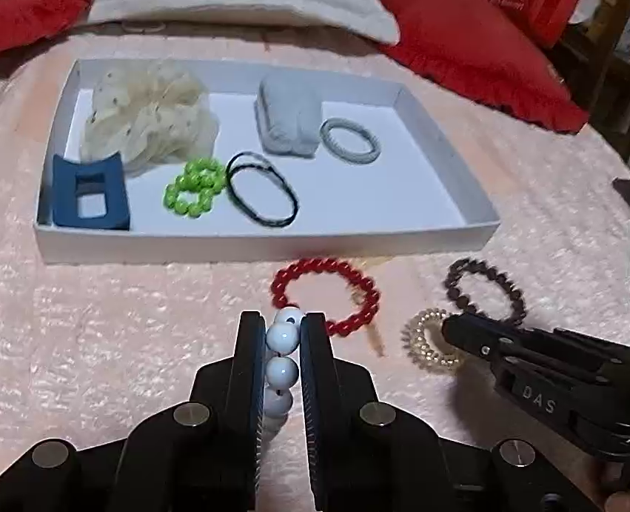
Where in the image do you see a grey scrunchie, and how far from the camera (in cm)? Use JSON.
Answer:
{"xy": [289, 115], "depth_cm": 35.2}

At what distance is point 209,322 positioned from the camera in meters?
0.257

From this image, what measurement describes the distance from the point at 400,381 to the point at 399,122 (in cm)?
29.7

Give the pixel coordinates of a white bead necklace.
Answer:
(281, 370)

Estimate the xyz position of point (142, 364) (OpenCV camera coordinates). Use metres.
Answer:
(-0.091, 0.059, 0.228)

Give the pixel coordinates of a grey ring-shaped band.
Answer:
(349, 139)

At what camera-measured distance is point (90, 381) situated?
0.211m

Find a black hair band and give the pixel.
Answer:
(263, 198)

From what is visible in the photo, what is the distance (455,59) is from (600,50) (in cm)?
83.1

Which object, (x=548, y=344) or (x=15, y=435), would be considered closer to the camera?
(x=15, y=435)

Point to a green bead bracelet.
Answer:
(194, 185)

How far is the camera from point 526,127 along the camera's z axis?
1.886 ft

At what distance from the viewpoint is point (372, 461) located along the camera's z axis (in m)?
0.075

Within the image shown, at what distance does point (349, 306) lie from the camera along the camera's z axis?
0.968 ft

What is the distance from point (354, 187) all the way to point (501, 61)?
0.380 meters

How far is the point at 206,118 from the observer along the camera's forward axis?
35.7 cm

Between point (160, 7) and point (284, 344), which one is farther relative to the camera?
point (160, 7)

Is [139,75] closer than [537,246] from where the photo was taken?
Yes

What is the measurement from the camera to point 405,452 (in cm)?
7.4

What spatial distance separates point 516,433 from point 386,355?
0.346 ft

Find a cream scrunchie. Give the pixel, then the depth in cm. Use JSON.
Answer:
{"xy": [149, 121], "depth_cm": 29.9}

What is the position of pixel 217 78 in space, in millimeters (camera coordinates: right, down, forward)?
(-91, -167, 399)

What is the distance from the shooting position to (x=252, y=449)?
0.254 feet
